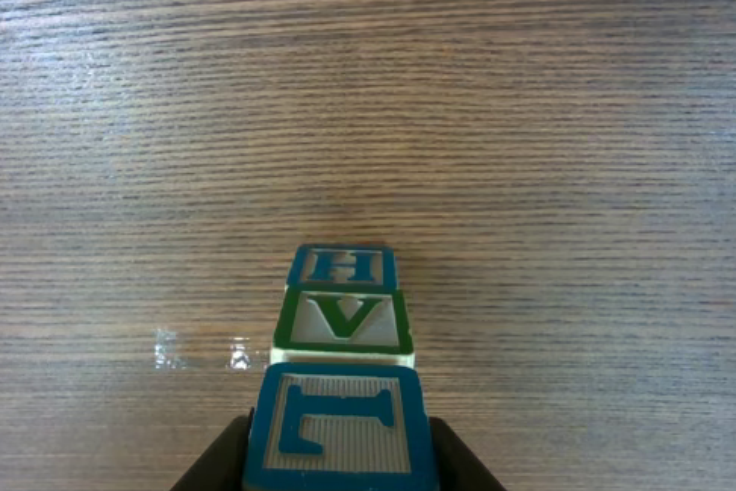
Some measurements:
Q: In the gripper's frame, what is the left/right and up/down move toward the top cube at (339, 431)?
A: Right by 0.0 inches / up by 0.5 inches.
Q: Could you estimate how far the top cube at (339, 431) is from the camera?
A: 3.2 inches.
